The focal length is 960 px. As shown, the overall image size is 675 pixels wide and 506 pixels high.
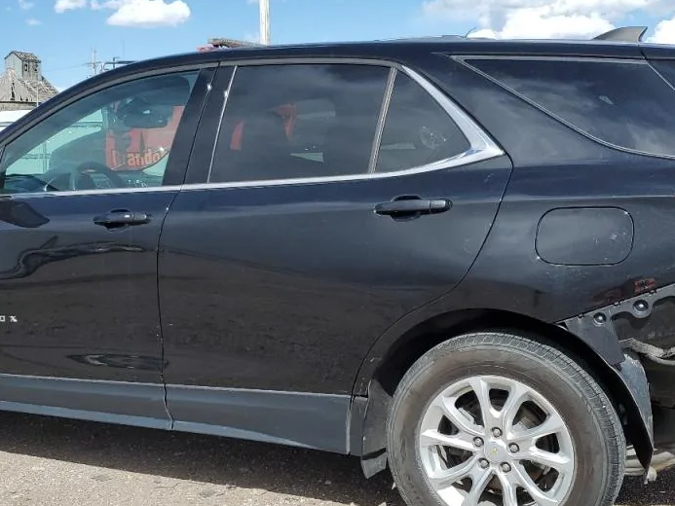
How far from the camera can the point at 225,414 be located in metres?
3.78

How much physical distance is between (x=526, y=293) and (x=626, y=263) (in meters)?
0.33

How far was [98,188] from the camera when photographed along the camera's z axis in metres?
4.08

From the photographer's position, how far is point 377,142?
11.9 feet

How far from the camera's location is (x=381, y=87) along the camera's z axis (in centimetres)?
369

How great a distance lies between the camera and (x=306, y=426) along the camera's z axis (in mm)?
3651

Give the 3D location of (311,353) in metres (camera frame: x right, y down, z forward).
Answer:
(-0.10, 0.38, 3.60)

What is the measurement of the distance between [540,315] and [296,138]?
1.19 m

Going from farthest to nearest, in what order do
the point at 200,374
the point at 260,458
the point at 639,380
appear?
1. the point at 260,458
2. the point at 200,374
3. the point at 639,380

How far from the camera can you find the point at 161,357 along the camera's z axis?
386 cm

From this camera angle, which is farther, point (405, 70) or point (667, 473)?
point (667, 473)

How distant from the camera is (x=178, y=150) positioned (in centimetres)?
396

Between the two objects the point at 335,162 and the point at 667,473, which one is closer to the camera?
the point at 335,162

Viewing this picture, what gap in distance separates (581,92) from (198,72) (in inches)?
62.2

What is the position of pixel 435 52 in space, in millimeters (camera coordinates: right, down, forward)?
(366, -749, 3662)

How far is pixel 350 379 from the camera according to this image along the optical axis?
3567 mm

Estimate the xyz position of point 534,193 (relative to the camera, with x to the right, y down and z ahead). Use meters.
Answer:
(0.67, -0.20, 3.30)

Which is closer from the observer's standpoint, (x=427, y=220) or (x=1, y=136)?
(x=427, y=220)

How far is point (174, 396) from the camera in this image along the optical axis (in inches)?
152

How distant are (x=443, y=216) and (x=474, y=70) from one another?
1.94 feet

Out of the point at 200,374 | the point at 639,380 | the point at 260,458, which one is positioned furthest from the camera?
the point at 260,458

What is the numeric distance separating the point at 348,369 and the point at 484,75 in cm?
119

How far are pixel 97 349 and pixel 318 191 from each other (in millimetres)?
1191
